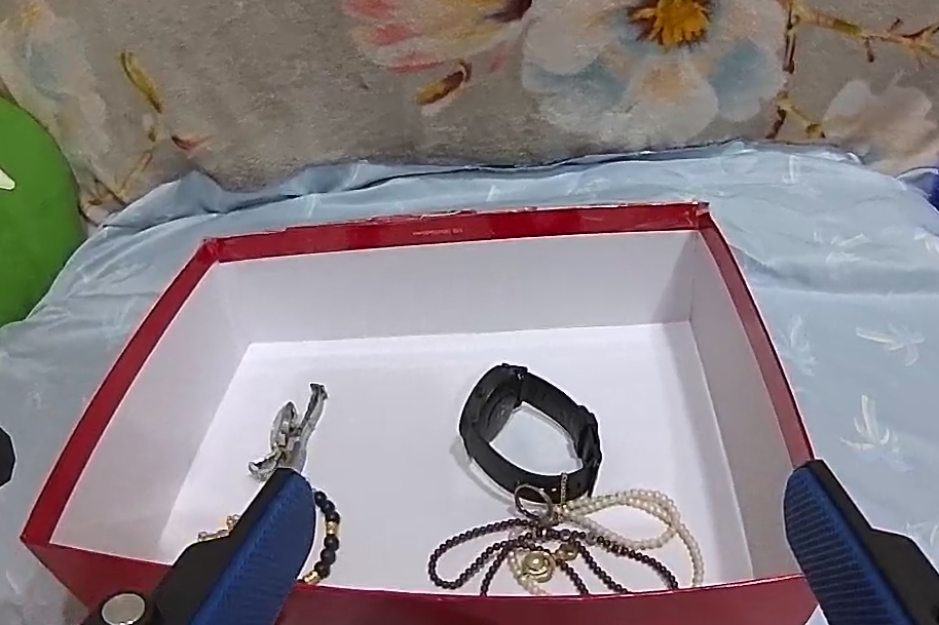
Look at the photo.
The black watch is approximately 3.0 inches in width.
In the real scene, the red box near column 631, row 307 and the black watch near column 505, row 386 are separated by 4.6 inches, point to point.
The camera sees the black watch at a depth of 13.2 inches.
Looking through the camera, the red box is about 16.3 inches away.
